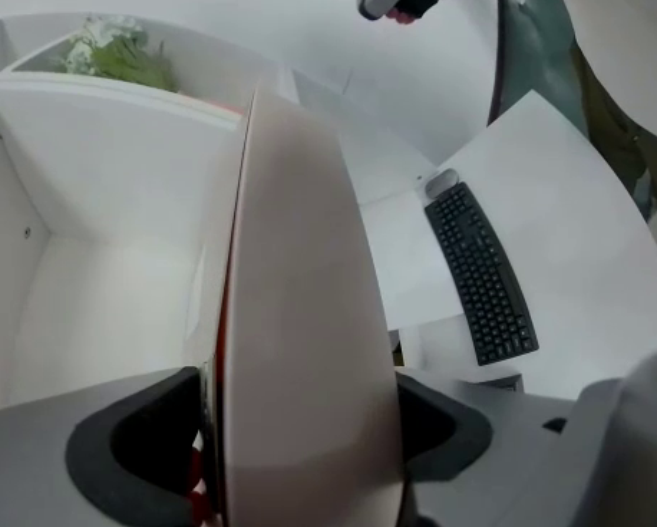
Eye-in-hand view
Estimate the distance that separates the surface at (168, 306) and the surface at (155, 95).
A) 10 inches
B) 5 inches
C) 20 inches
A) 10 inches
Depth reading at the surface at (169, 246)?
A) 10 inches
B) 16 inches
A) 10 inches
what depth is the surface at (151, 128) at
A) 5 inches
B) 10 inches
A) 5 inches
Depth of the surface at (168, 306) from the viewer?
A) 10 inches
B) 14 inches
A) 10 inches
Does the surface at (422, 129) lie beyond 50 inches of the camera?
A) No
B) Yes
A) No
